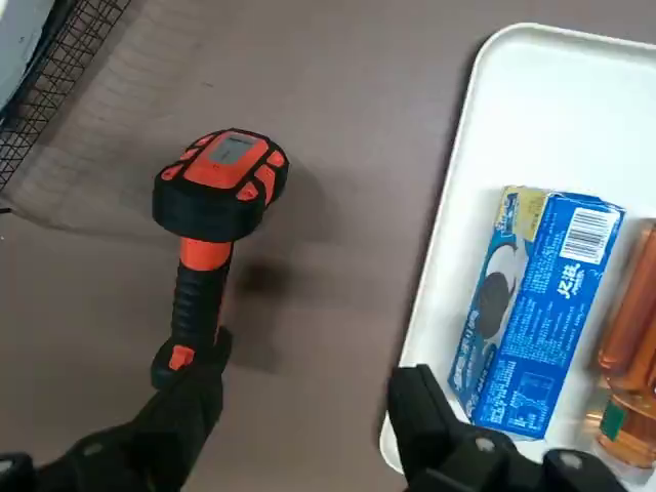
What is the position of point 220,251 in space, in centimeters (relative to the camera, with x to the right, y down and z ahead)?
(-7.3, 0.1, 26.3)

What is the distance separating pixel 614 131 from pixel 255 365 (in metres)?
0.344

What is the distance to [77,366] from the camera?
0.367 m

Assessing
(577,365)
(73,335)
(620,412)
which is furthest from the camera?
(73,335)

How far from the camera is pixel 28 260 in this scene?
0.348 meters

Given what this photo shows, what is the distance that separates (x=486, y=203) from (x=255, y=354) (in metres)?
0.232

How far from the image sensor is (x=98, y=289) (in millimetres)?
349

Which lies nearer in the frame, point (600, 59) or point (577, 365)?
point (600, 59)

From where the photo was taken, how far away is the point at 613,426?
12.22 inches

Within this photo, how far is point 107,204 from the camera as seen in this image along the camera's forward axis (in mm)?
332

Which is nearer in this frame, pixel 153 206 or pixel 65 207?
pixel 153 206

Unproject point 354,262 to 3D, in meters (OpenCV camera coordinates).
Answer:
(0.019, 0.010, 0.328)

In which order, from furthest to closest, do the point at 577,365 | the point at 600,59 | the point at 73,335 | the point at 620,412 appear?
the point at 73,335
the point at 577,365
the point at 620,412
the point at 600,59

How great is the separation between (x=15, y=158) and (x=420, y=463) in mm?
386

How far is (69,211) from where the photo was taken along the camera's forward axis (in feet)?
1.100

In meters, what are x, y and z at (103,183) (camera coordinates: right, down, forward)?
(-0.190, -0.055, 0.328)

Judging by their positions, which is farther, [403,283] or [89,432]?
[89,432]

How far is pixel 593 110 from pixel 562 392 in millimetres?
232

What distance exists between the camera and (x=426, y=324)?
1.099 feet

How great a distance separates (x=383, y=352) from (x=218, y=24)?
293 mm

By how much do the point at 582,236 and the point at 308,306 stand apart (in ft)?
0.688

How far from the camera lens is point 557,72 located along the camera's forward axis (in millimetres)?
287

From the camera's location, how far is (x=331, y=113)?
0.304 meters
